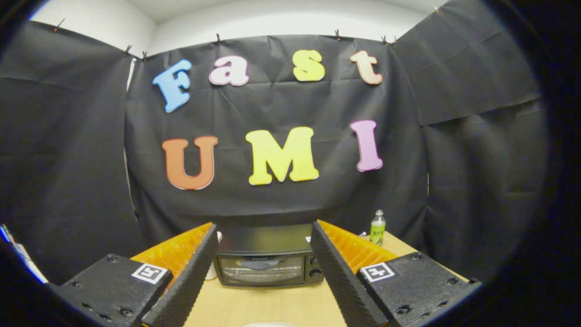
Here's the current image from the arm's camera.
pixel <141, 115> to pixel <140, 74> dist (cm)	41.0
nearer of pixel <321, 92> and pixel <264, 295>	pixel <264, 295>
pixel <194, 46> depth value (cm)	99.6
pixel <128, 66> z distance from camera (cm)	81.6
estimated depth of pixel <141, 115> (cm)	88.4
